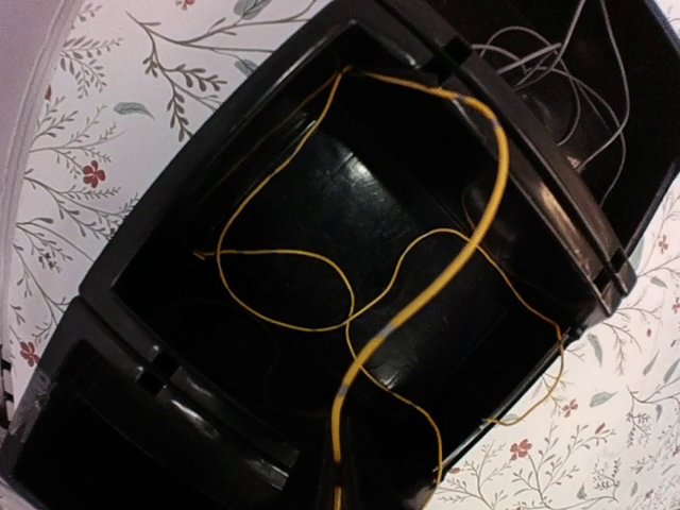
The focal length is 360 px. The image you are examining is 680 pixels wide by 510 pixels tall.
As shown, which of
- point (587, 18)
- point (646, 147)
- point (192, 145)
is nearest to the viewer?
point (192, 145)

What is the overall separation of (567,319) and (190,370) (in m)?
0.15

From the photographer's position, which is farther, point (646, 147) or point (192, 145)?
point (646, 147)

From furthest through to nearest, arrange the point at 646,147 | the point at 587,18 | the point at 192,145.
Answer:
the point at 646,147 > the point at 587,18 > the point at 192,145

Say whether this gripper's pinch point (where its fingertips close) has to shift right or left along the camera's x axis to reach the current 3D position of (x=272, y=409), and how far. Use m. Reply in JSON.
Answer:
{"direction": "left", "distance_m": 0.021}

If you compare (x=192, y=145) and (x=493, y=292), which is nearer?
(x=192, y=145)

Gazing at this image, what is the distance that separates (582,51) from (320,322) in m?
0.21

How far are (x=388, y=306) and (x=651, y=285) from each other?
0.21 meters

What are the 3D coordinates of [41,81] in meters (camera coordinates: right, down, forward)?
(-0.168, -0.096, 0.144)

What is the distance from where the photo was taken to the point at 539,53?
0.16 m

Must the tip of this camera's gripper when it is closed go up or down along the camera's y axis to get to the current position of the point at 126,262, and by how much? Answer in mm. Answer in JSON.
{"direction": "up", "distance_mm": 48}

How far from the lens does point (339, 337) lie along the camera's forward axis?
17.4cm

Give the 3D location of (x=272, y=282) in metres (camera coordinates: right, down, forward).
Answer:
(-0.030, 0.015, 0.169)

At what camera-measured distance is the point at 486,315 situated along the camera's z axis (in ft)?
0.59

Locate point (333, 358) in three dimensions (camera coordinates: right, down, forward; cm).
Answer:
(-0.2, 5.4, 17.5)

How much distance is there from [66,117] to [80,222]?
0.193ft

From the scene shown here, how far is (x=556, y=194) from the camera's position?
0.10 metres

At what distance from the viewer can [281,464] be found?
0.10m

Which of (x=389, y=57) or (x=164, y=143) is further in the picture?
(x=164, y=143)

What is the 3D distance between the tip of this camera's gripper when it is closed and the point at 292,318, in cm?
8.4

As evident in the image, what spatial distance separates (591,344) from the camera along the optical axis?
197 mm

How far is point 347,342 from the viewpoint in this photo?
0.574 ft

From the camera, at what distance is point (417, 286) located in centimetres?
17.5

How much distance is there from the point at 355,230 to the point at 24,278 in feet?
0.64

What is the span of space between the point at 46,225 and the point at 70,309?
0.11 meters

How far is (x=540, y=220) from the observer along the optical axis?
0.10 metres

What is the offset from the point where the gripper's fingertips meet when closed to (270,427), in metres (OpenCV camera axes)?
(-0.020, 0.001, 0.004)
